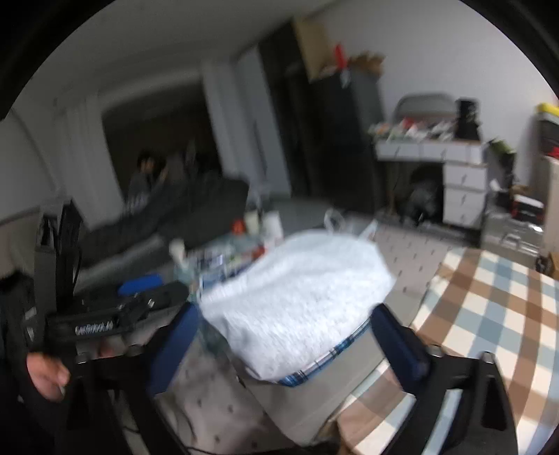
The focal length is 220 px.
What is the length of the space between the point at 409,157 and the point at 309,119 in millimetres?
1029

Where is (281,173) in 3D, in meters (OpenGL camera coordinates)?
(-0.027, 0.769, -2.384)

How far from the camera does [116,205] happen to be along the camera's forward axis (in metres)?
1.671

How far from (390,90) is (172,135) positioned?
3071 mm

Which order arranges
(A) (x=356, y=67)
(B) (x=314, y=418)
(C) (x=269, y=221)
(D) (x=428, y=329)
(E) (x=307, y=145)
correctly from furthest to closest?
1. (E) (x=307, y=145)
2. (A) (x=356, y=67)
3. (C) (x=269, y=221)
4. (D) (x=428, y=329)
5. (B) (x=314, y=418)

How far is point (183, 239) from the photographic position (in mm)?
1026

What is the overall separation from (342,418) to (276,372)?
14.8 cm

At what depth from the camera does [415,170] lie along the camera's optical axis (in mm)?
1495

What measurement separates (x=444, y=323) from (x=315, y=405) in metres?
0.282

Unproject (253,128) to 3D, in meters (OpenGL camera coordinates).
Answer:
(-0.361, 1.349, -2.326)

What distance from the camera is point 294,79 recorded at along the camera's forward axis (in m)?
1.652

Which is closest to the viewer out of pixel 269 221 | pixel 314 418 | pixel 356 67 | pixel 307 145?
pixel 314 418

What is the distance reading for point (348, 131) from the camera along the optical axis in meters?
1.532

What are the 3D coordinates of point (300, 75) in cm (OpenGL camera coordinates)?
(15.6, 156.2, -158.4)

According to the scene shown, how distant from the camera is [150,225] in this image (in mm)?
1027

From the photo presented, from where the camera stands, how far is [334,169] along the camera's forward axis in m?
1.839

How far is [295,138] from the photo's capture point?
2.050 meters

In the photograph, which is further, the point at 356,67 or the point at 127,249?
the point at 356,67

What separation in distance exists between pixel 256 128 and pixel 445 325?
2.565 metres

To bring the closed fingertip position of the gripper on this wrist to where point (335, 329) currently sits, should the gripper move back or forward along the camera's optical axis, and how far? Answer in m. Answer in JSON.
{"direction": "forward", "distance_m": 0.132}

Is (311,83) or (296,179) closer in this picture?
(311,83)

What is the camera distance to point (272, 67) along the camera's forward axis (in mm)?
1718

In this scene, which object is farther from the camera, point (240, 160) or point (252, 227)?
point (240, 160)

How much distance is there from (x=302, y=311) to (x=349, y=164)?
169.3 cm

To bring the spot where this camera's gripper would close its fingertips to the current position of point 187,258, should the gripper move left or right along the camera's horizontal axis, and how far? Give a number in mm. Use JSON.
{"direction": "left", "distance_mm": 449}

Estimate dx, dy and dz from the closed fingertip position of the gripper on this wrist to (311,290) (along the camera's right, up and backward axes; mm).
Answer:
(37, -30, -153)

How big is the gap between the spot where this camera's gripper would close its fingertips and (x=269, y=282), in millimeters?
193
